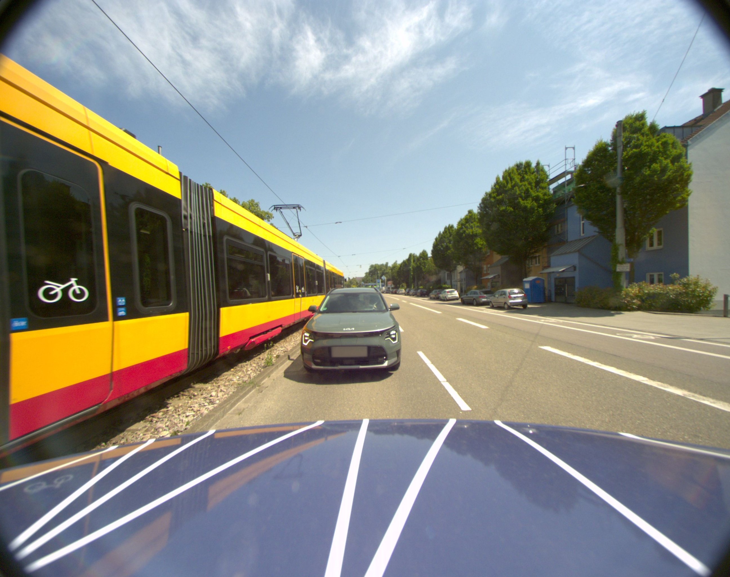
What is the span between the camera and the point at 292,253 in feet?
29.2

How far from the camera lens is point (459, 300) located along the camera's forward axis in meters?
33.1

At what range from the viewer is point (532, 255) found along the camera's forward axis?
25198mm

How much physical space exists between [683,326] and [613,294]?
15.9 feet

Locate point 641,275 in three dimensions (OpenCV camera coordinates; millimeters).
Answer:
(18075, -1075, 16851)

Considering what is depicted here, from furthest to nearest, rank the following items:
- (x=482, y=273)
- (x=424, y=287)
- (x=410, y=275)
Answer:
(x=410, y=275) → (x=424, y=287) → (x=482, y=273)

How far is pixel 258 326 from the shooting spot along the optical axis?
6.03 metres

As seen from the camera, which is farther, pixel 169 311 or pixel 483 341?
pixel 483 341

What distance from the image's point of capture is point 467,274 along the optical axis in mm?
41123

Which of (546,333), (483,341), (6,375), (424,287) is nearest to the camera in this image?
(6,375)

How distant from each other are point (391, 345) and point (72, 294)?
3.76 meters

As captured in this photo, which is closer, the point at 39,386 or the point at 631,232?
the point at 39,386

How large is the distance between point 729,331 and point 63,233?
16.8m

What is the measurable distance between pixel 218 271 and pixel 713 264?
2408 cm

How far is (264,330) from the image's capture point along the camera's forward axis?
6368 mm

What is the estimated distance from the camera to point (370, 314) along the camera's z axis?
6201mm

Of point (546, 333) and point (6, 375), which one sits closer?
point (6, 375)

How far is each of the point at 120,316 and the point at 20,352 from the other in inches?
32.9

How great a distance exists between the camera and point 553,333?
8.88m

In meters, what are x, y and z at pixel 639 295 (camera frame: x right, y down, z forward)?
(14.80, 0.25, 13.90)

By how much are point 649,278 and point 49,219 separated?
83.0 ft

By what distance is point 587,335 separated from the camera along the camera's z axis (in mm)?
8634

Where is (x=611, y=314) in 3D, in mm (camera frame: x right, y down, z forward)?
(13400, 1265, 14006)
